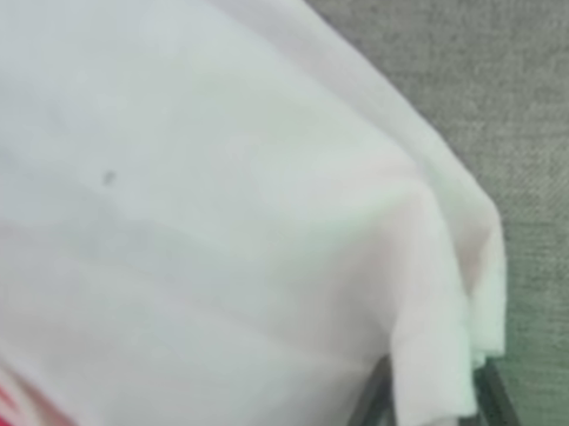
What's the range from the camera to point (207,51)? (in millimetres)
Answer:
It's about 104 millimetres away.
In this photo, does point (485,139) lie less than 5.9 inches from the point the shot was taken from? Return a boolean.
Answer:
true
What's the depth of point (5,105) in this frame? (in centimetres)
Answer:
Somewhere near 11.3 centimetres.
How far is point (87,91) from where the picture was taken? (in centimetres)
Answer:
The camera is 11.0 centimetres from point (87,91).
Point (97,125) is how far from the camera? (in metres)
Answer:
0.109 metres, roughly.
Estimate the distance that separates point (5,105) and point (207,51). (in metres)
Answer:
About 0.036 metres.
